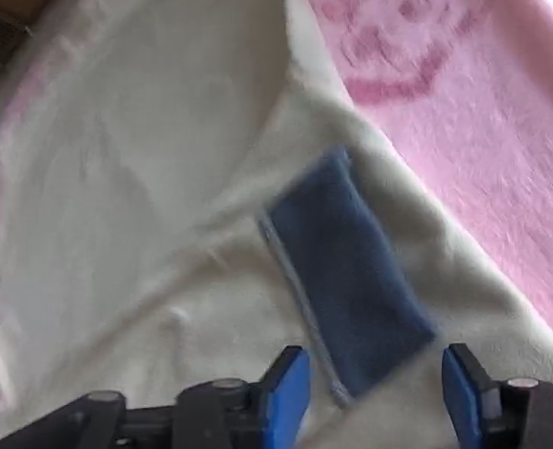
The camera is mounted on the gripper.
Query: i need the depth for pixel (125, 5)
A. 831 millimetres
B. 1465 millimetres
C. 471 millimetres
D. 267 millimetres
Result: C. 471 millimetres
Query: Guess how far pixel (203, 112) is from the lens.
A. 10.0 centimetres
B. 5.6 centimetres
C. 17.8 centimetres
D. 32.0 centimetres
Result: D. 32.0 centimetres
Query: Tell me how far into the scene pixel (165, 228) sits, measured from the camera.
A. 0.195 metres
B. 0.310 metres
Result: B. 0.310 metres
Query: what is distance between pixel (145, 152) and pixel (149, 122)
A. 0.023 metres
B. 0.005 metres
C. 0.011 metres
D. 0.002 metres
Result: A. 0.023 metres
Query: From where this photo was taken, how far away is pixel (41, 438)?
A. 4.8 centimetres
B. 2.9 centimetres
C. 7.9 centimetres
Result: C. 7.9 centimetres
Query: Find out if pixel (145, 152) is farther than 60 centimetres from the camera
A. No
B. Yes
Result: A. No
